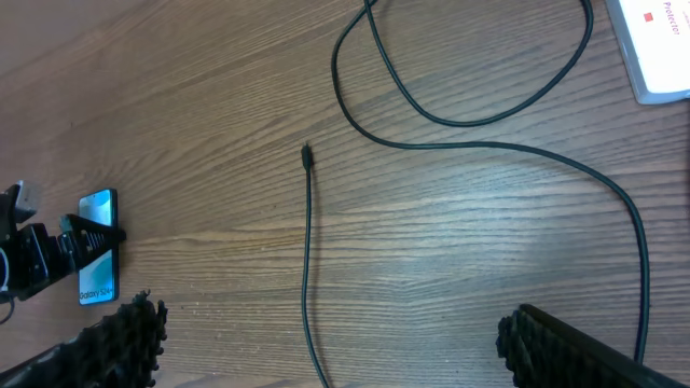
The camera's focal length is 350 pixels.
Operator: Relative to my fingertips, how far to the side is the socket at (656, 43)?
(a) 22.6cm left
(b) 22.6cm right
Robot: b
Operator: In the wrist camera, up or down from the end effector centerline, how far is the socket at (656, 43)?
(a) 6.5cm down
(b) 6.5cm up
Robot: b
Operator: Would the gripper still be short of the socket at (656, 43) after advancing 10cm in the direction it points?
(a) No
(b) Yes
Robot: b
